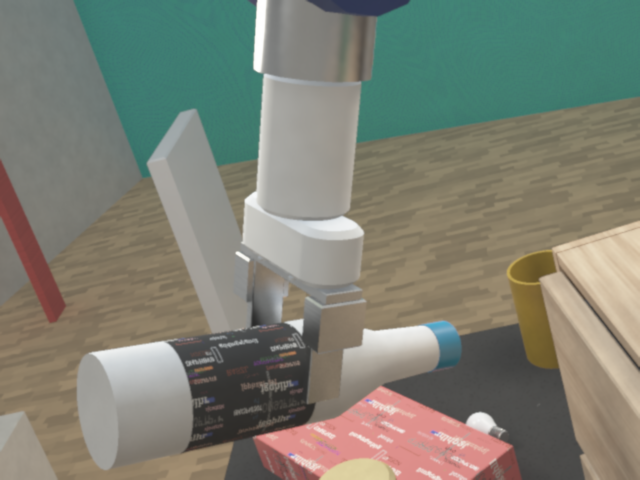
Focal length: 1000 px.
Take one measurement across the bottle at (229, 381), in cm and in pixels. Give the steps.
Real span ≈ 23.4 cm
Edges: (79, 415), (456, 331)
Span in pixels = √((456 - 79)² + (415 - 331)²) = 386 px
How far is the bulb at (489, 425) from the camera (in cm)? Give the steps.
Real span ≈ 4.0 cm
Edges: (470, 416), (508, 434)
Span in pixels = √((508 - 470)² + (434 - 416)²) = 42 px
Depth = focal length · real span / span in pixels = 1000 · 4.0 / 42 = 95.2 cm
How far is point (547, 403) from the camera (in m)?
0.975
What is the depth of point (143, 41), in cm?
464.8
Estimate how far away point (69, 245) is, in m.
4.426
